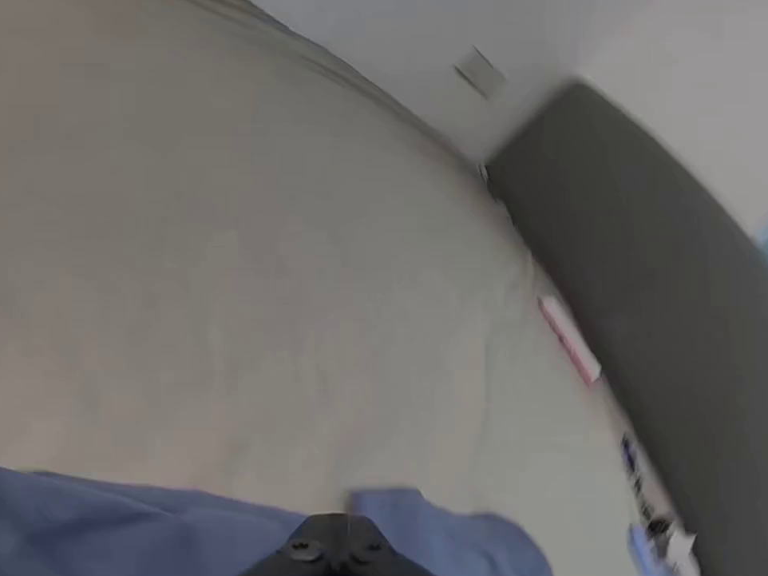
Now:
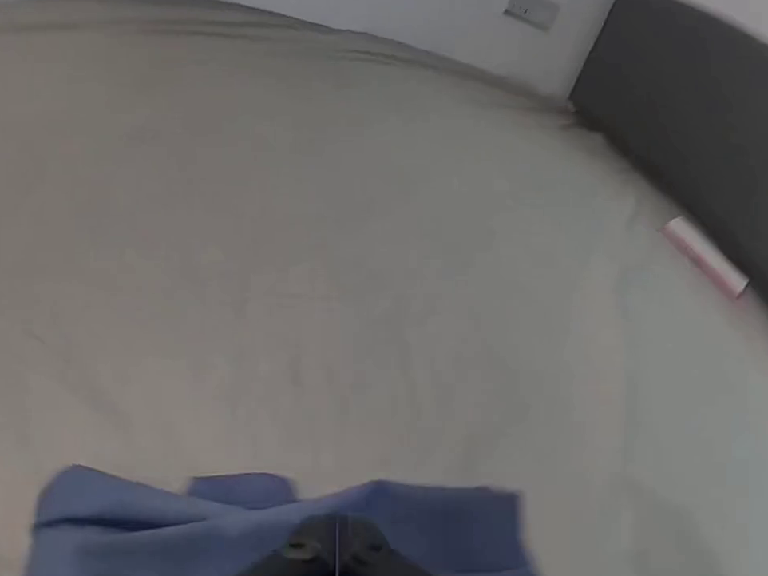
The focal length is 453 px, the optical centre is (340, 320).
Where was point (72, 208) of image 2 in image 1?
[15, 115]
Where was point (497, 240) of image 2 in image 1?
[394, 269]
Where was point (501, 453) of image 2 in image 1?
[368, 453]
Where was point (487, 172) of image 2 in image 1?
[397, 208]
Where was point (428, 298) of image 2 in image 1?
[324, 301]
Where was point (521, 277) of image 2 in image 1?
[408, 307]
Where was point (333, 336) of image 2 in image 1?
[235, 310]
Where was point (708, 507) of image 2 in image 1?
[543, 546]
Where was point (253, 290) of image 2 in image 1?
[169, 246]
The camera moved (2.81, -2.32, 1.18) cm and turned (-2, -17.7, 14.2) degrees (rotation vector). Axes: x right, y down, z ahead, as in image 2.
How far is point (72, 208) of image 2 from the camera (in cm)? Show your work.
Match in image 1: (15, 115)
Lens distortion: too large to triangulate
Depth ≈ 33.5 cm
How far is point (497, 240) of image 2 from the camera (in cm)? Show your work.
Match in image 1: (394, 269)
Lens distortion: too large to triangulate
Depth ≈ 47.8 cm
